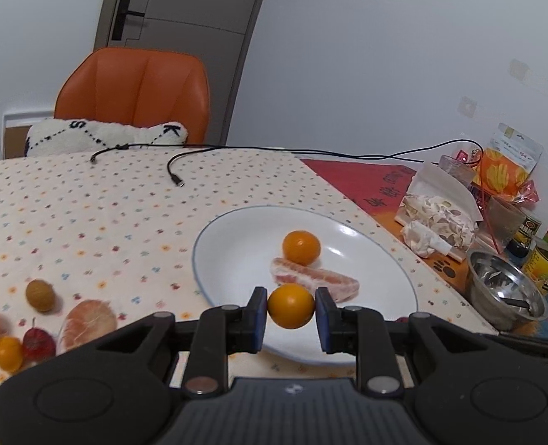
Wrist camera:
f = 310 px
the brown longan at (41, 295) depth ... 18.4 centimetres
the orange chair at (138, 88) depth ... 80.5 centimetres
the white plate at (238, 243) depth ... 30.6 centimetres
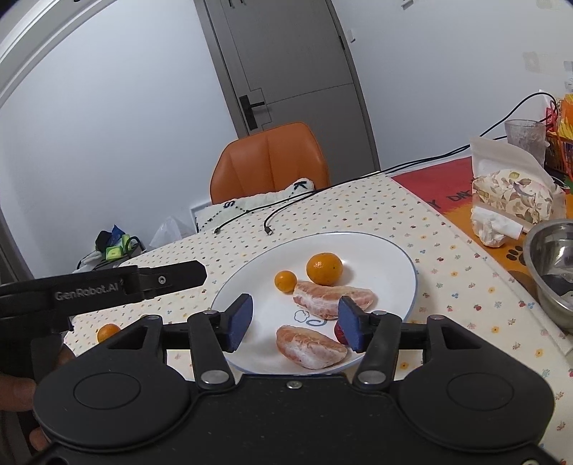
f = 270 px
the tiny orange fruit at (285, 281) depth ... 30.0 centimetres
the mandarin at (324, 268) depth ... 28.3 centimetres
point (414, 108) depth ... 109.4 centimetres
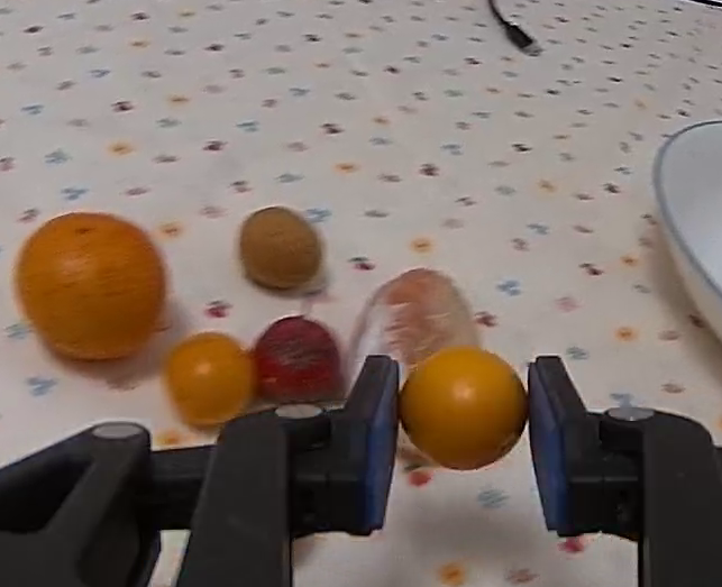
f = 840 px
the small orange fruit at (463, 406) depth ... 14.0 centimetres
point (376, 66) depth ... 40.4 centimetres
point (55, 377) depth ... 22.1 centimetres
